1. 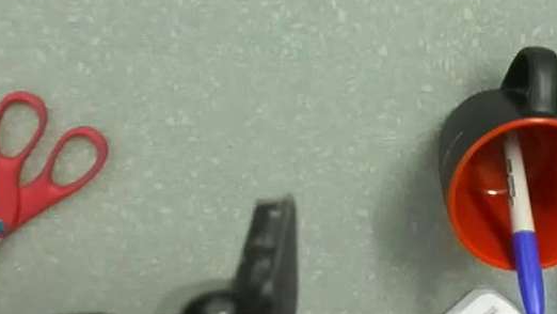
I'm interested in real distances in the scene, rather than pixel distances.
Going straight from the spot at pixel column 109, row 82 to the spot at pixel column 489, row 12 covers 23 cm.
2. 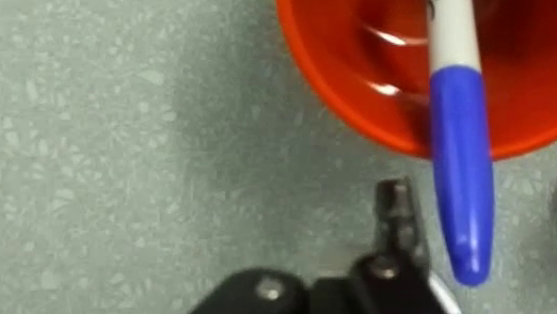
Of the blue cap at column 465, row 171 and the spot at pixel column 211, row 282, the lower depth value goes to the blue cap at column 465, row 171.
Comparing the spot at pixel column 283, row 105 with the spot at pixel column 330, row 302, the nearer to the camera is the spot at pixel column 330, row 302.
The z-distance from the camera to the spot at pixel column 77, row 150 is 27 cm.
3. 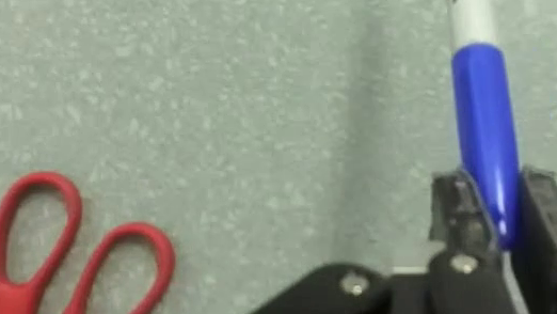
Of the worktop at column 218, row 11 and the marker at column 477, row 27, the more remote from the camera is the worktop.
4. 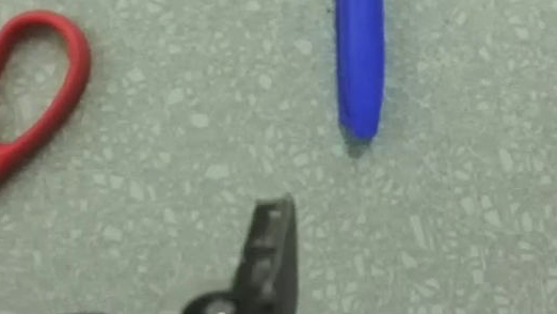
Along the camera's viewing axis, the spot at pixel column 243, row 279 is 13 cm out.
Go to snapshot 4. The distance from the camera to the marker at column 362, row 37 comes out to 22 cm.
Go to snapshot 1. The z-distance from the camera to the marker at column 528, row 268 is 41 cm.
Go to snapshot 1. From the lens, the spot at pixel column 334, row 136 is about 49 cm away.
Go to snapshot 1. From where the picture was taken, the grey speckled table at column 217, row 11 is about 47 cm away.
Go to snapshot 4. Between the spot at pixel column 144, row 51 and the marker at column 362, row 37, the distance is 7 cm.
